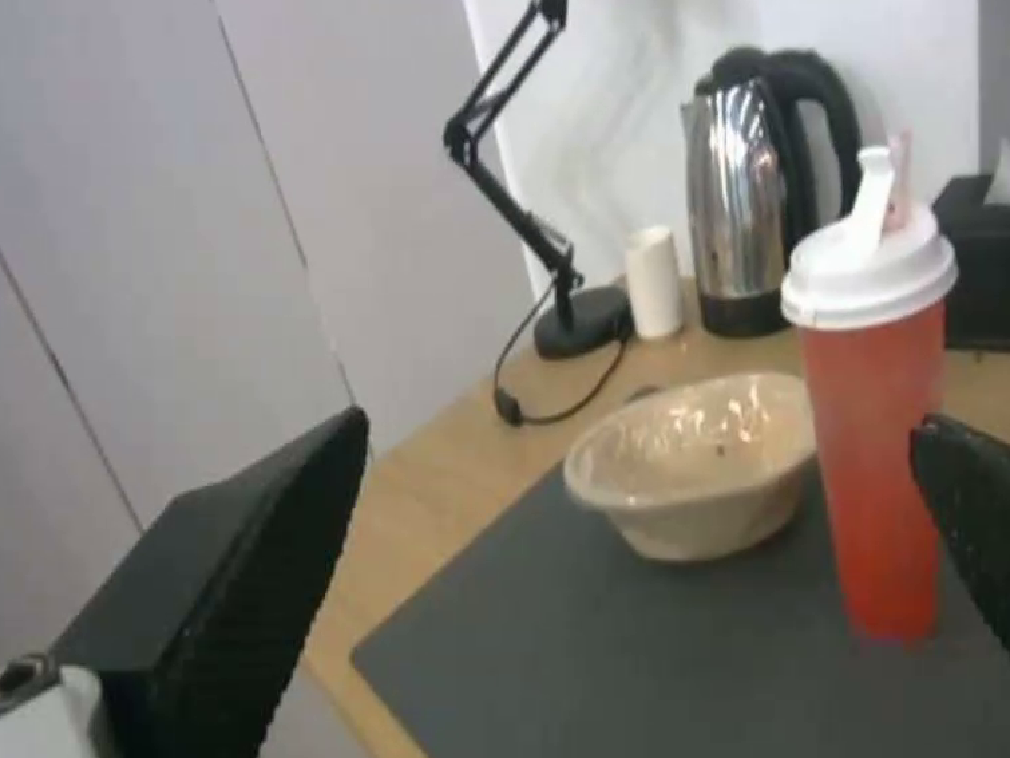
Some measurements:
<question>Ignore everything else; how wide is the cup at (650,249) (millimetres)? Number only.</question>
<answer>65</answer>
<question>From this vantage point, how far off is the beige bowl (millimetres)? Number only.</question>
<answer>474</answer>
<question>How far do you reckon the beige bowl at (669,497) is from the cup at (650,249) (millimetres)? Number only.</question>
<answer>405</answer>
